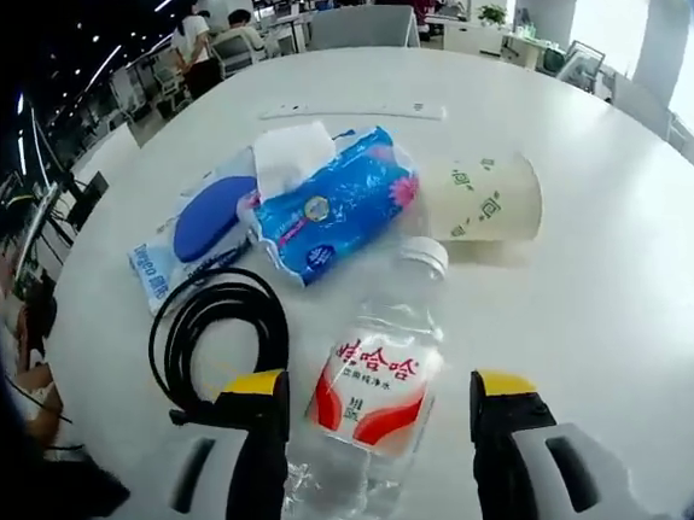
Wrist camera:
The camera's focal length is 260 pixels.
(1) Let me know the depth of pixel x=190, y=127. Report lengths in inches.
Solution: 18.2 in
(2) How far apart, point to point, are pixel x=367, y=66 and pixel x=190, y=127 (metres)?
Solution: 0.444 m
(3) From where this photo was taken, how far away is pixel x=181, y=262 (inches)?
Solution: 8.5 in
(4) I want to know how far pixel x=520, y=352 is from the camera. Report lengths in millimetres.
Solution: 137 mm
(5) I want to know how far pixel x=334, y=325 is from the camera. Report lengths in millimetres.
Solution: 172 mm
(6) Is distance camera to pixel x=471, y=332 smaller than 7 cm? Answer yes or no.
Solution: no
